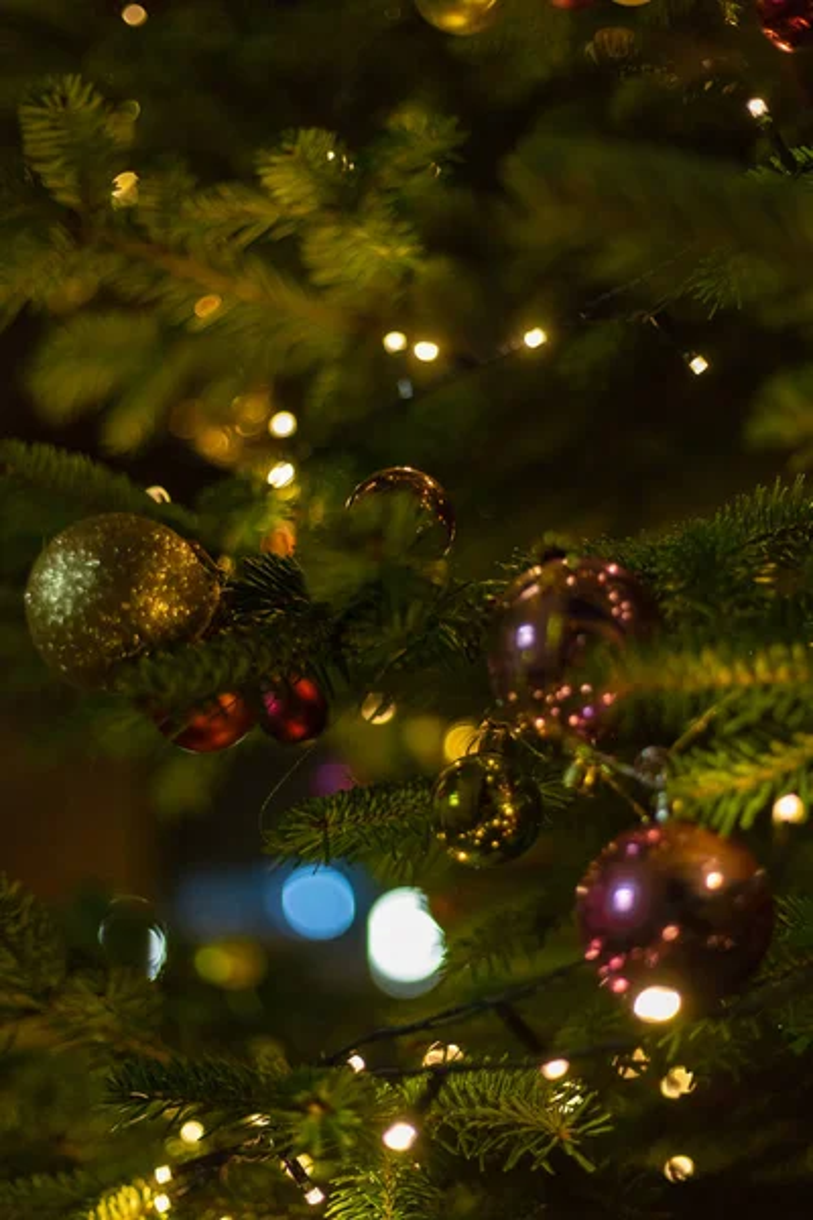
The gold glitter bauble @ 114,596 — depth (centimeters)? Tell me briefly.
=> Somewhere near 85.3 cm.
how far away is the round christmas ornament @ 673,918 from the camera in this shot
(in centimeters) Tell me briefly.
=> Approximately 75.6 cm.
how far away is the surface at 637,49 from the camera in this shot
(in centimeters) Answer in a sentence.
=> I'd say 123.7 cm.
